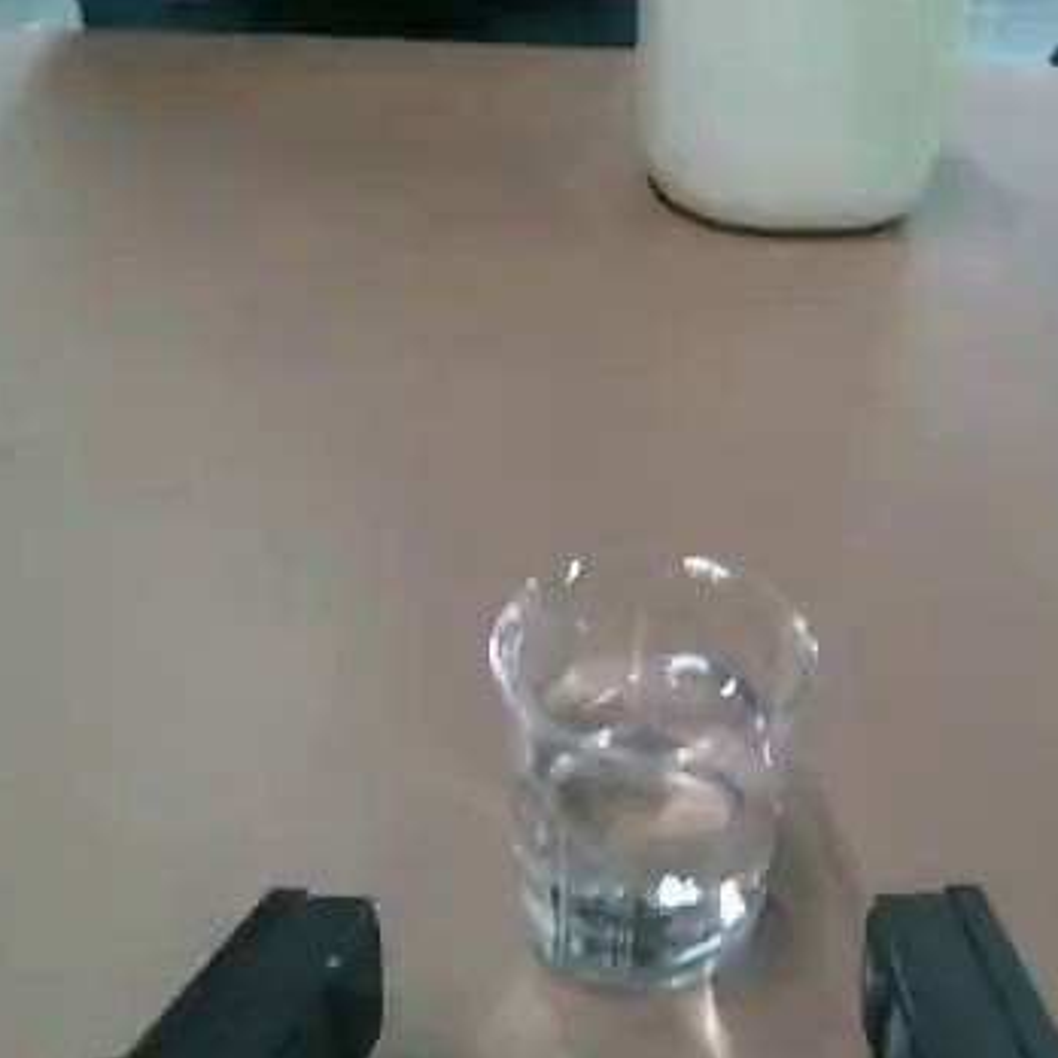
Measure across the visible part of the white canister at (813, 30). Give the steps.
True size ≈ 12.6 cm
Edge pixels: (643, 30), (962, 30)
Size in pixels = 962 − 643 = 319 px
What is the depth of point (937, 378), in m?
0.395
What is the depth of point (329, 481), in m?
0.316
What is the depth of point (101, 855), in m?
0.211
